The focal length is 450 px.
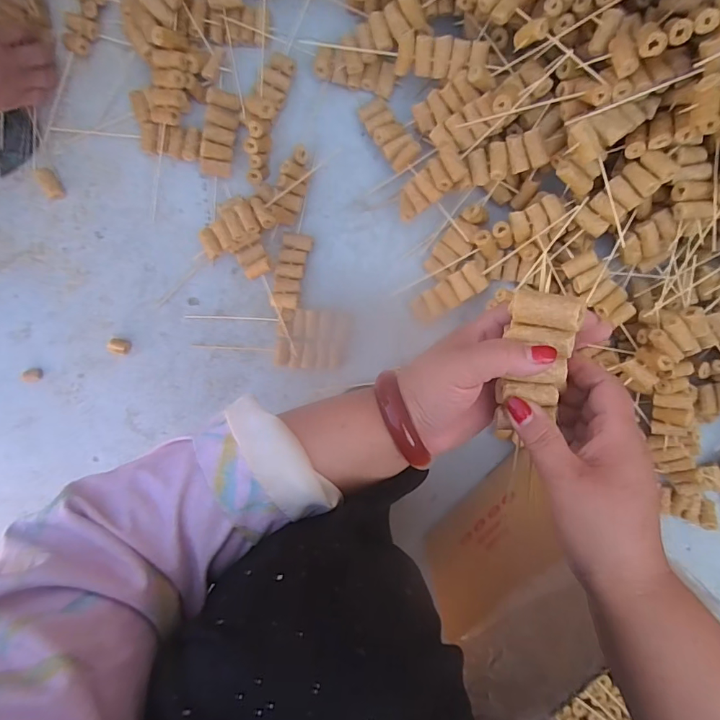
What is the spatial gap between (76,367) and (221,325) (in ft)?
0.71

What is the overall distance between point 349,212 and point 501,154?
19.5cm

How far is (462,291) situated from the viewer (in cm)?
55.1

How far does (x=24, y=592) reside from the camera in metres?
0.20

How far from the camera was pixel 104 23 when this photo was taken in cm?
54.8

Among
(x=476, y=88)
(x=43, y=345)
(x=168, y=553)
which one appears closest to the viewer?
(x=168, y=553)

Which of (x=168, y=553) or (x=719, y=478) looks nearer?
(x=168, y=553)

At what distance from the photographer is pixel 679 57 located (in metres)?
0.42

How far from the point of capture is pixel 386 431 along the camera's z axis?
28.6 cm

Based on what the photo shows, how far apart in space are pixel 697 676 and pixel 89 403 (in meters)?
0.70

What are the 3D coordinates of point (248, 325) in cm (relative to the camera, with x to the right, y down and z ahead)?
(-15.0, -4.6, 60.1)

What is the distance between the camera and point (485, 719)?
1.071 feet

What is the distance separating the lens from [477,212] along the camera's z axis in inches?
20.54

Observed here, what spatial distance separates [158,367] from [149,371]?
0.01 metres

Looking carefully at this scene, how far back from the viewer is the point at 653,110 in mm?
435

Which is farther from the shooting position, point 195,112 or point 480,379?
point 195,112

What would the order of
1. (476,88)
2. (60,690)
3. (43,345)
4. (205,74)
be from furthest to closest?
1. (43,345)
2. (205,74)
3. (476,88)
4. (60,690)

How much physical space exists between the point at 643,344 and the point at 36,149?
0.80 metres

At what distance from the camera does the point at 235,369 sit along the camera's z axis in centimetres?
62.3

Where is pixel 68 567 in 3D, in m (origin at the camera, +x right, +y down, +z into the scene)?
(-0.140, 0.100, 0.215)

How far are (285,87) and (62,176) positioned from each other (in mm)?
321

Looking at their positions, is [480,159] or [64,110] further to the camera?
[64,110]

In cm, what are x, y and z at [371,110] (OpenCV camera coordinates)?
(1.5, -30.5, 54.5)
